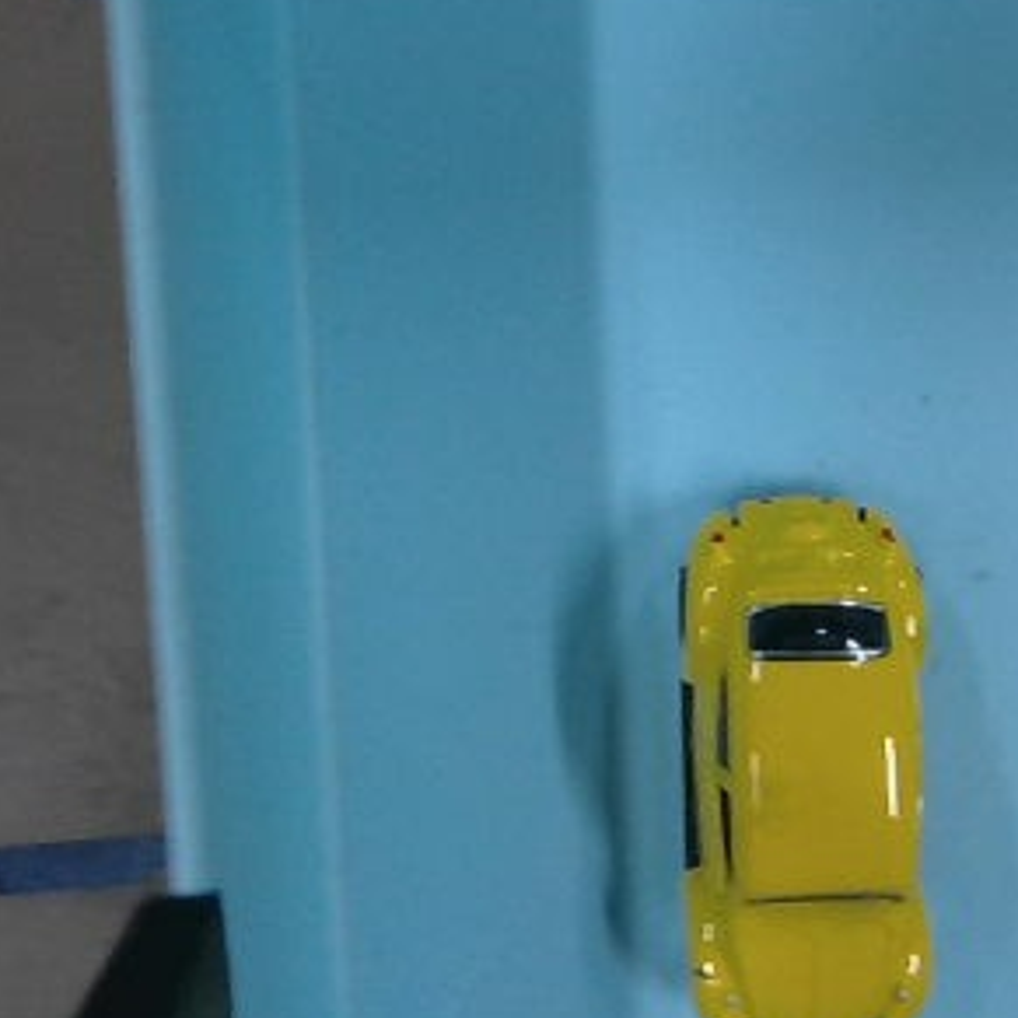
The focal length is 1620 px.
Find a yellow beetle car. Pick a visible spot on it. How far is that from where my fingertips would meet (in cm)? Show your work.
Where the fingertips would meet: pixel (718, 936), depth ≈ 16.0 cm
Yellow beetle car: pixel (802, 585), depth ≈ 28.9 cm
Forward = object depth - fingertip depth = 28.9 - 16.0 = 12.9 cm
Right of the fingertips ≈ 2.4 cm
Down from the fingertips ≈ -1.4 cm
Straight-line distance = sqrt(forward^2 + right^2 + down^2) = sqrt(12.9^2 + 2.4^2 + (-1.4)^2) = 13.2 cm
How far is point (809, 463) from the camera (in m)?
0.325
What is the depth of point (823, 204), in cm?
32.2
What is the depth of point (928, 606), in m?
0.328
